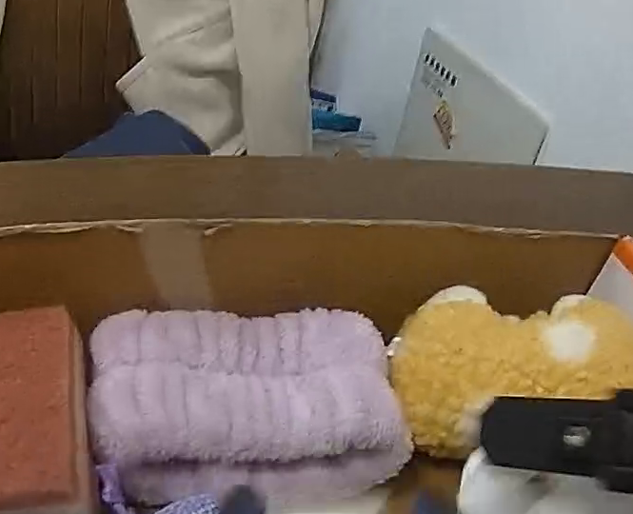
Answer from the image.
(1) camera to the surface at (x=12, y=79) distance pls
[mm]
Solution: 788 mm
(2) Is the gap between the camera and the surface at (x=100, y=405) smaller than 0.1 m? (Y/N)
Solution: N
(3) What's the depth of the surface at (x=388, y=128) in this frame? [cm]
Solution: 149 cm
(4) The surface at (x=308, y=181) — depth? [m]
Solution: 0.40 m
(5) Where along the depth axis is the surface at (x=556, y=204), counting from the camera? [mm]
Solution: 447 mm
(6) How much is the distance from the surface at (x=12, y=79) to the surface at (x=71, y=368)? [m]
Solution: 0.71 m
